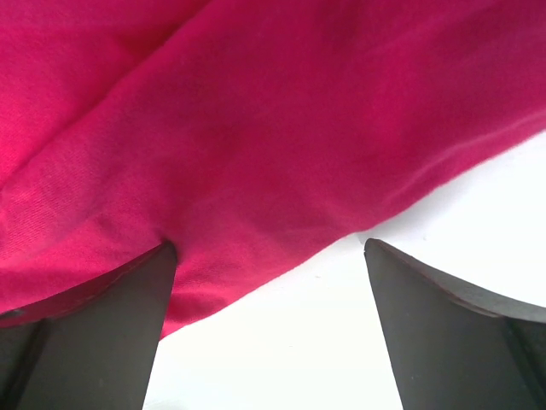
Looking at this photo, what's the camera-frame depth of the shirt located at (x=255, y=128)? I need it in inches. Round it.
Depth: 5 inches.
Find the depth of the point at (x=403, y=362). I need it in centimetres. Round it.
It's 11 centimetres away.
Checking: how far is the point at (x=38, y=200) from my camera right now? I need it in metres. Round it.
That's 0.13 metres.
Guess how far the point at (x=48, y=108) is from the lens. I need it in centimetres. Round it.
The point at (x=48, y=108) sits about 12 centimetres away.
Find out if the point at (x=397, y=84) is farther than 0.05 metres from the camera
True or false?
true
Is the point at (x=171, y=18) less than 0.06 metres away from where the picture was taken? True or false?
false
